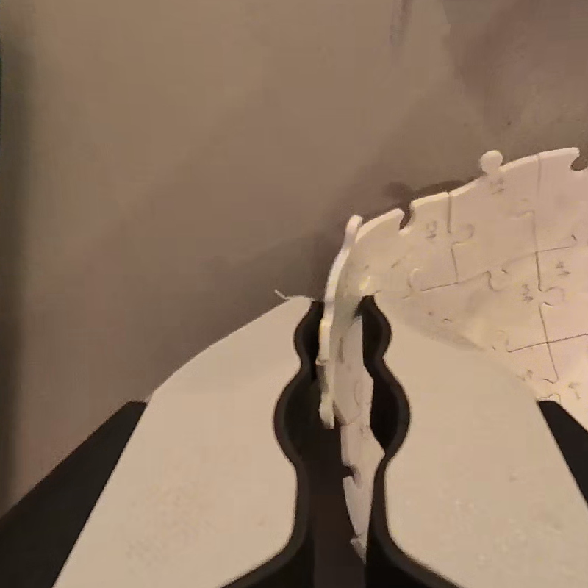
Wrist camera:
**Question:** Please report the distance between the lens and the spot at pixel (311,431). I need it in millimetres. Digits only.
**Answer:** 161

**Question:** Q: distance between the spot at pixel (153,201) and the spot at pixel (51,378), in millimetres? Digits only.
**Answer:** 50

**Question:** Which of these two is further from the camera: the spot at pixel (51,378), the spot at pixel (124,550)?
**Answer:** spot at pixel (51,378)

